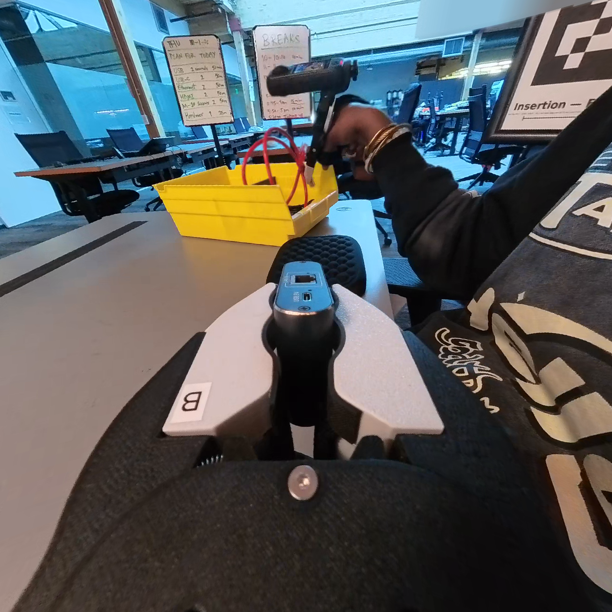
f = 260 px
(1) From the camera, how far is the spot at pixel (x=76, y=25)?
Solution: 3898 mm
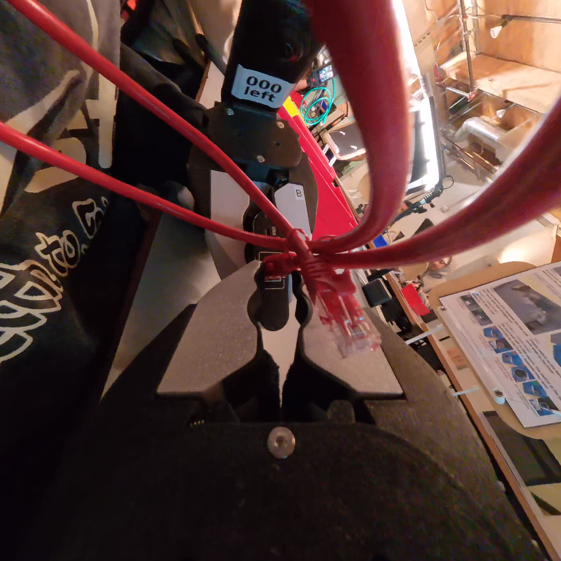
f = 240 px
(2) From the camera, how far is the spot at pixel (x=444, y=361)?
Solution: 1532 mm
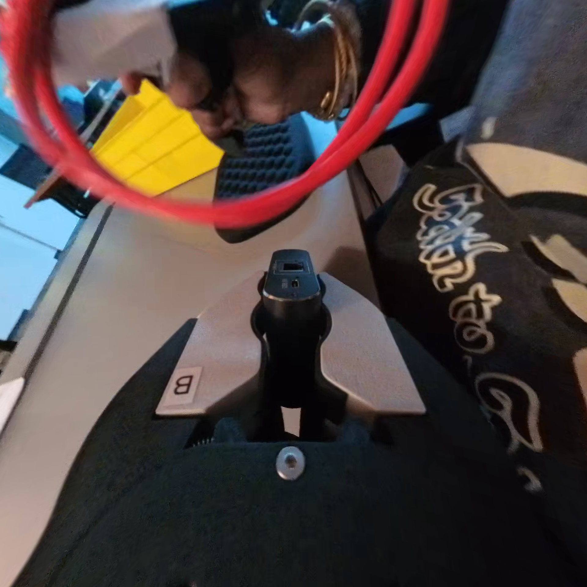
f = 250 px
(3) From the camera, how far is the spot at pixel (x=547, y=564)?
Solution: 40 mm
